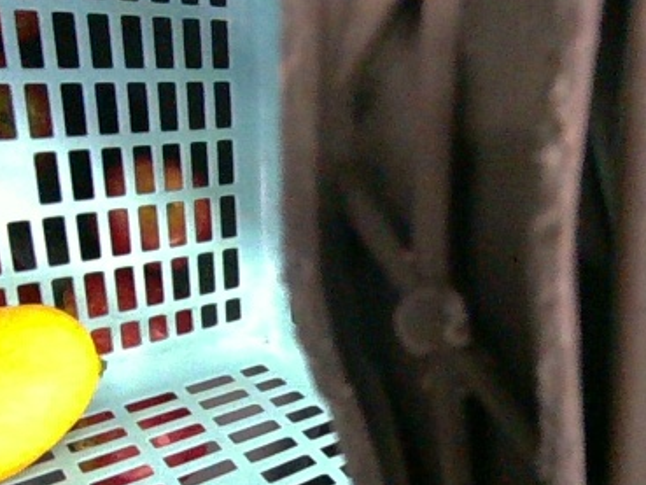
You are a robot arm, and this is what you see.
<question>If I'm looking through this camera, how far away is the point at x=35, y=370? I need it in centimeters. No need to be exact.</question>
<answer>Approximately 26 centimeters.</answer>
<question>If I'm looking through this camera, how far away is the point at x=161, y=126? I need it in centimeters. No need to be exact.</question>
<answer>Approximately 31 centimeters.</answer>
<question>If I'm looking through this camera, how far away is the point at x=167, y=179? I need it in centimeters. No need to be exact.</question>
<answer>Approximately 32 centimeters.</answer>
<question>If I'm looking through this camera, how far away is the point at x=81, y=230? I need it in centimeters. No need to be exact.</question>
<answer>Approximately 30 centimeters.</answer>
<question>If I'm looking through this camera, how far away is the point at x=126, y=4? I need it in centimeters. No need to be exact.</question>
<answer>Approximately 29 centimeters.</answer>
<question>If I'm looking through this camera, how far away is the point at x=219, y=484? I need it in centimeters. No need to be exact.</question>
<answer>Approximately 27 centimeters.</answer>
